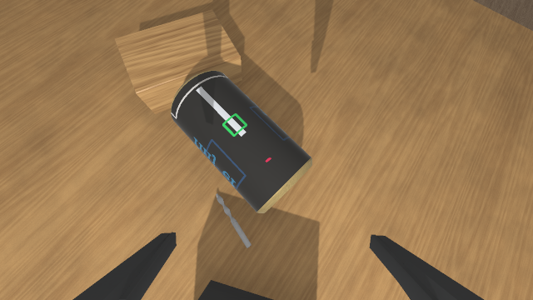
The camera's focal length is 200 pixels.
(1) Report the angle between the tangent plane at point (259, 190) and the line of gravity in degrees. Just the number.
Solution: 48
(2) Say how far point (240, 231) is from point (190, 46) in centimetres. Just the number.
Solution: 19.1
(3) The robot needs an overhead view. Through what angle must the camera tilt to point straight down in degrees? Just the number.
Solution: 19
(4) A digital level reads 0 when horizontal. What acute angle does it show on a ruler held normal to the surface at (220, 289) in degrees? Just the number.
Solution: 0
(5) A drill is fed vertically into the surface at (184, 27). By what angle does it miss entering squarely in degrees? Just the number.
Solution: 0
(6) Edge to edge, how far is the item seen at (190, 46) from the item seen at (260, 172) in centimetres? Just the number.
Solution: 1.6
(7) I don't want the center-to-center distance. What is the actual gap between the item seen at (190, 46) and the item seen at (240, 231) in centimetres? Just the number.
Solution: 11.1
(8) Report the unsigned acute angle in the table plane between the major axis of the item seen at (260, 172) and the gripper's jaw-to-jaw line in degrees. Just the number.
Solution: 45
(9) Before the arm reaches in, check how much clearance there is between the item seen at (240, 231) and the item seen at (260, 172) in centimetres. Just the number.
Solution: 2.2
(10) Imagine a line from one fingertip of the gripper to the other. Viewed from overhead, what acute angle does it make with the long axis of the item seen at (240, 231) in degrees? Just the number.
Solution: 54
